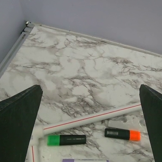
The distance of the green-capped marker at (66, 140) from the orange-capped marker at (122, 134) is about sixteen centimetres.
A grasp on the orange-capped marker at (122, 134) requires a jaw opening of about three centimetres.
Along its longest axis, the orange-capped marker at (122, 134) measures eleven centimetres.
